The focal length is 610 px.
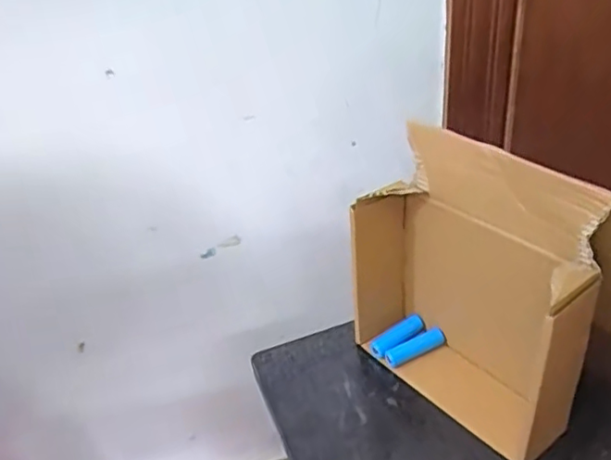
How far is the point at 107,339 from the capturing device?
75.4cm

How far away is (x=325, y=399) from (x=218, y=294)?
13.34 inches

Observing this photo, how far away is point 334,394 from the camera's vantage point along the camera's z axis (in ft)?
1.494

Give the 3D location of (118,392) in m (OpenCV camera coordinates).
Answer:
(-0.240, 0.209, 0.779)

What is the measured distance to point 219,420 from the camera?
2.760 feet

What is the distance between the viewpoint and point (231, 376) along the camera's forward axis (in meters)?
0.805

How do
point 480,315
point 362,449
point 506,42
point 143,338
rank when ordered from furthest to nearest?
point 143,338 → point 506,42 → point 480,315 → point 362,449

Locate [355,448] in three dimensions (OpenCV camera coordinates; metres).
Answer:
(0.035, 0.151, 0.419)

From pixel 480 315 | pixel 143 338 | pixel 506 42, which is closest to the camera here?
pixel 480 315

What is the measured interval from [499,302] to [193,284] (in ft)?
1.327

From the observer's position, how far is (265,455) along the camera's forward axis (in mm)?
892

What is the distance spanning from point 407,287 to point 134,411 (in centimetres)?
47.1

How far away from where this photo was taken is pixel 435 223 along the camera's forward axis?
0.454 meters

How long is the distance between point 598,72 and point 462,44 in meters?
0.171

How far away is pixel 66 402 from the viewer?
30.00 inches

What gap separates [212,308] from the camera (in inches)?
30.41

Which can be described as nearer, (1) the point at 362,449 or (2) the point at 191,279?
(1) the point at 362,449

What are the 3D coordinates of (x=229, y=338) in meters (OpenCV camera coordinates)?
(-0.100, 0.141, 0.794)

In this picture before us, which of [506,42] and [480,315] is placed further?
[506,42]

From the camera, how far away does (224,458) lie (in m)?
0.873

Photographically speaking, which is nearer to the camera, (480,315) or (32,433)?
(480,315)

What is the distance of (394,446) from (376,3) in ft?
1.507

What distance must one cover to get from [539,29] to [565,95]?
9.0cm
